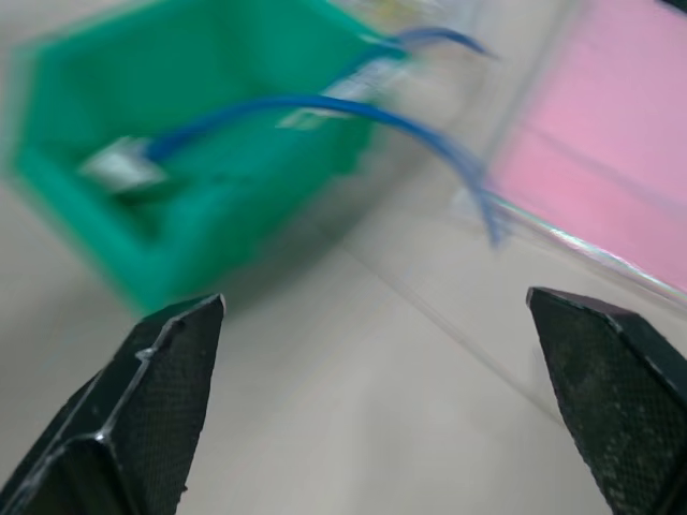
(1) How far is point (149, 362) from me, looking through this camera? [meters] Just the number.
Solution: 0.064
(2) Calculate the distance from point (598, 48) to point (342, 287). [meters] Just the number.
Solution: 0.297
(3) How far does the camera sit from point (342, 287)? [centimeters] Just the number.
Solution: 22.6
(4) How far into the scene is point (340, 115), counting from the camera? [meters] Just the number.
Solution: 0.198
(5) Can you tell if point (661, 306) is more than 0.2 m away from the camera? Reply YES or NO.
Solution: YES
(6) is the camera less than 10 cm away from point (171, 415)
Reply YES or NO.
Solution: YES
